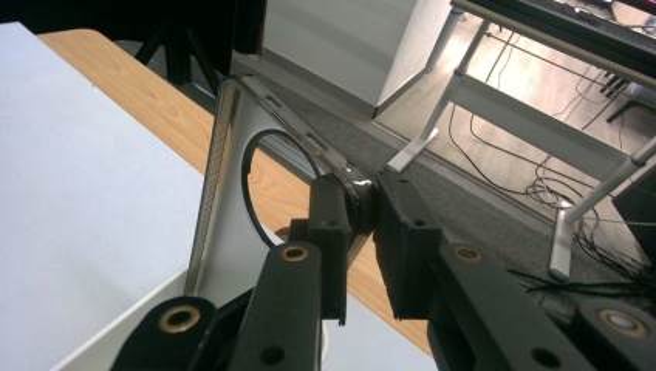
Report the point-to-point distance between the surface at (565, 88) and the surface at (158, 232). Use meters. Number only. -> 3.22
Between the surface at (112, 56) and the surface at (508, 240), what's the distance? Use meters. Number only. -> 1.46
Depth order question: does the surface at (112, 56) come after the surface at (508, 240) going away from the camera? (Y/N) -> N
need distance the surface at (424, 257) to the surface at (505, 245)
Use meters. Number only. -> 1.49
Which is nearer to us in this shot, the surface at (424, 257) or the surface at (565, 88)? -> surface at (424, 257)
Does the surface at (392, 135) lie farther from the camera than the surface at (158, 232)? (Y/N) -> Y
